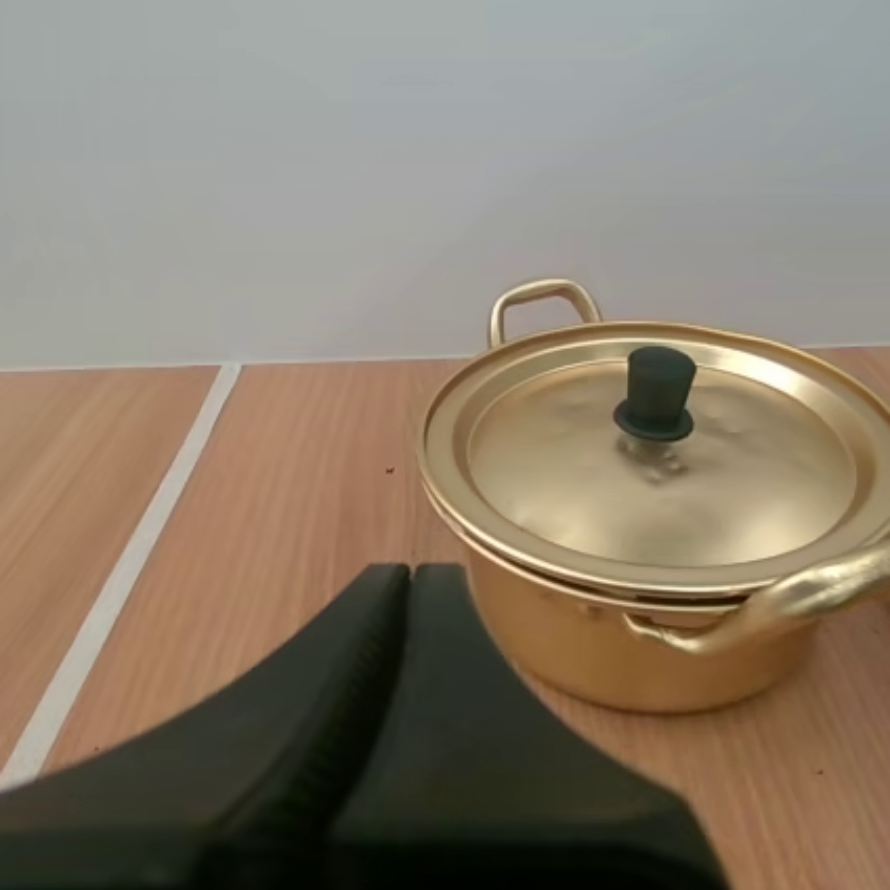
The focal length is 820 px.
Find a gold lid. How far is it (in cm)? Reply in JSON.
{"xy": [796, 471], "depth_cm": 26.5}
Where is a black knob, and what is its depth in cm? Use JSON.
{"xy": [651, 414], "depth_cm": 27.6}
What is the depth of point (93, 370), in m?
0.489
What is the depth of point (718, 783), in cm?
24.8
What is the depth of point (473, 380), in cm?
32.4
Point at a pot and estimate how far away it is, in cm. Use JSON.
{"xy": [666, 494], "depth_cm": 25.4}
